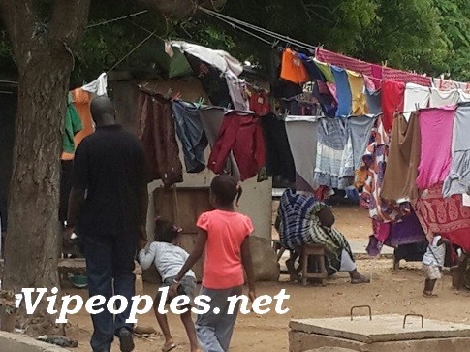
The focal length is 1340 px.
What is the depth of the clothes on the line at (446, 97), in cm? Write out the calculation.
Edge pixels: (429, 97), (459, 99)
Physical size ≈ 33.7 cm
Apparent size = √((459 − 429)² + (99 − 97)²) = 30 px
Distance from the camera = focal length × physical size ÷ apparent size = 1340 × 33.7 ÷ 30 = 1505.3 cm
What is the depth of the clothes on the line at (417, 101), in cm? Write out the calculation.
Edge pixels: (407, 83), (407, 115)
Physical size ≈ 34.9 cm
Apparent size = 115 − 83 = 32 px
Distance from the camera = focal length × physical size ÷ apparent size = 1340 × 34.9 ÷ 32 = 1461.4 cm
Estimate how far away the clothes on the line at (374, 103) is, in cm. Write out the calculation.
Edge pixels: (373, 91), (375, 115)
Physical size ≈ 27.8 cm
Apparent size = √((375 − 373)² + (115 − 91)²) = 24 px
Distance from the camera = focal length × physical size ÷ apparent size = 1340 × 27.8 ÷ 24 = 1552.2 cm
